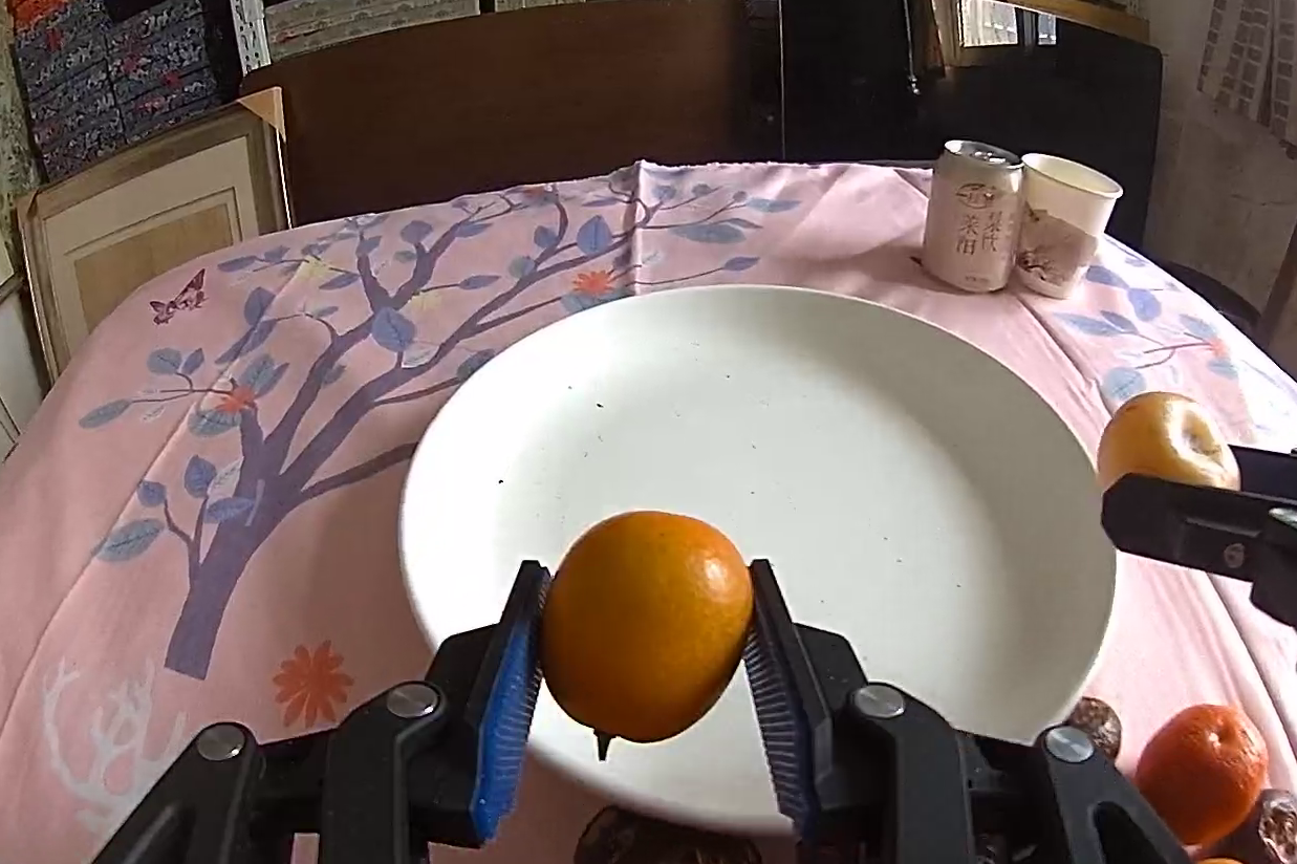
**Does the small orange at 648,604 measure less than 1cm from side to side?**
no

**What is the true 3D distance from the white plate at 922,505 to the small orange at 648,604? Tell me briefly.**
Around 18cm, point to point.

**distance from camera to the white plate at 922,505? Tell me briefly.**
Somewhere near 24cm.

